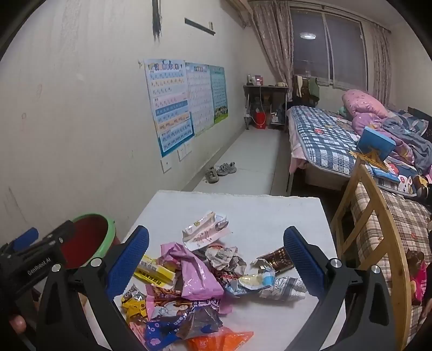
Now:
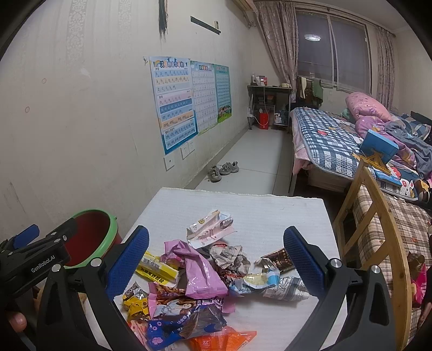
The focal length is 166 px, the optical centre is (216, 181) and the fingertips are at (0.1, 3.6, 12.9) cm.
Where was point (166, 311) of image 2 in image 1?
[164, 312]
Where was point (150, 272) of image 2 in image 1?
[147, 274]
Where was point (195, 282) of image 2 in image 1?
[191, 284]
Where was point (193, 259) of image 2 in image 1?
[189, 261]
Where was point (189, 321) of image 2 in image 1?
[185, 322]
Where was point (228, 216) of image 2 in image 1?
[223, 217]
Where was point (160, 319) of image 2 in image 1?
[157, 320]
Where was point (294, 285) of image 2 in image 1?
[290, 286]
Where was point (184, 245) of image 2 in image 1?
[179, 247]
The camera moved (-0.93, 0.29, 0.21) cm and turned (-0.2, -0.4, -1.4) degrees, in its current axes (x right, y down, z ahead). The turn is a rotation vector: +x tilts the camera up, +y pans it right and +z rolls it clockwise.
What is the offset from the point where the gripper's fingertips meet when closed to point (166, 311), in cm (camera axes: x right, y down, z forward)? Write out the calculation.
Same point in image 1: (164, 312)
Lens distortion: too large to triangulate
Depth: about 19.1 cm
Right of the camera: about -7.7 cm
Down from the camera: about 20.0 cm
Offset = (right, down, depth) - fingertips = (-7.7, 20.0, 19.1) - (0.1, 3.6, 12.9) = (-7.8, 16.4, 6.2) cm
Would the fingertips close on that exact spot? no
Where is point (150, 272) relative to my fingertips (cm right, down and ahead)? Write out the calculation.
Same point in image 1: (147, 274)
Lens distortion: too large to triangulate
Depth: about 28.7 cm
Right of the camera: about -13.7 cm
Down from the camera: about 18.7 cm
Offset = (right, down, depth) - fingertips = (-13.7, 18.7, 28.7) - (0.1, 3.6, 12.9) = (-13.8, 15.1, 15.8) cm
Would the fingertips close on that exact spot? no
